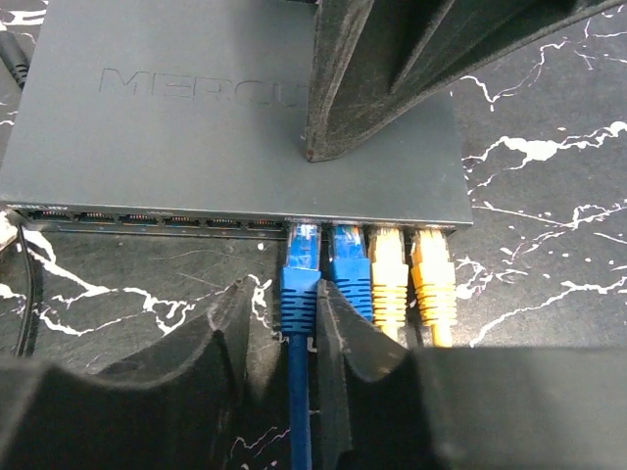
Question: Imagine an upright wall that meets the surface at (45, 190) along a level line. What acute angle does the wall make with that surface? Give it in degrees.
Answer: Around 87 deg.

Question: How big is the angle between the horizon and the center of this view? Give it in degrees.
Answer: Around 66 deg.

